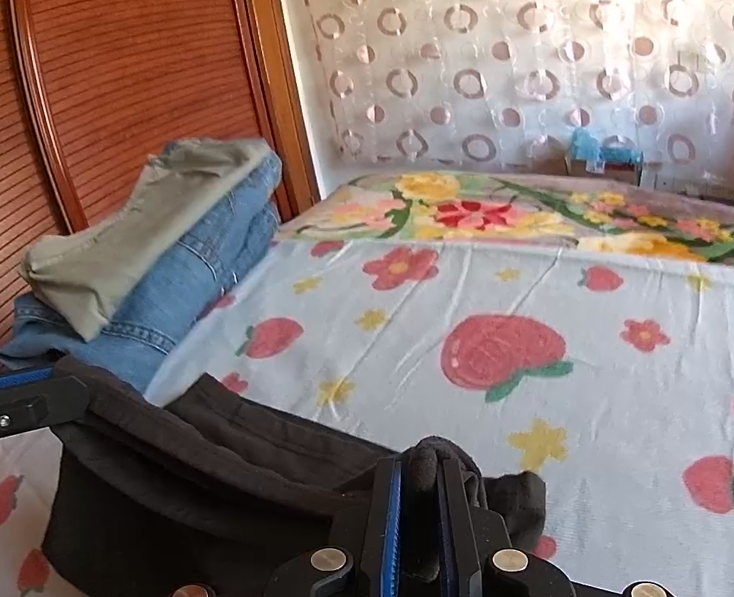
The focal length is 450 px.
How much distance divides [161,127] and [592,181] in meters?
1.156

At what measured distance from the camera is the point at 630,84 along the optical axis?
1.459 meters

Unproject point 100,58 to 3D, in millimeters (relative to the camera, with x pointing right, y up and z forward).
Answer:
(-551, 509, 732)

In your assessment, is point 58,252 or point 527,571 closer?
point 527,571

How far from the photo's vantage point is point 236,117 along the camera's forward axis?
113.5 centimetres

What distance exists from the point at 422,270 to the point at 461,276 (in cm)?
3.3

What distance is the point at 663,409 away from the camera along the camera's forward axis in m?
0.196

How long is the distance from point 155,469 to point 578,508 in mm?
178

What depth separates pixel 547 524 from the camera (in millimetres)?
163

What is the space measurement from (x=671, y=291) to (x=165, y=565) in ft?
1.130

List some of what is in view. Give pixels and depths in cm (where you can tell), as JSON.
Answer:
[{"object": "wooden wardrobe", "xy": [56, 79]}, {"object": "pants", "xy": [217, 468], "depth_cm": 15.2}]

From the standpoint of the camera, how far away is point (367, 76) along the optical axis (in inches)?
76.30

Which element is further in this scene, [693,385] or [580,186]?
[580,186]

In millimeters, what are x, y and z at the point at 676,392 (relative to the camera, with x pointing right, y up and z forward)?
(165, -45, 202)

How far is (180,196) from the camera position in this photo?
362 millimetres

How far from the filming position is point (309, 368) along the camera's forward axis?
286mm

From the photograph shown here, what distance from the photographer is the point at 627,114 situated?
1.529 metres

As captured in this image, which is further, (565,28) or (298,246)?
(565,28)
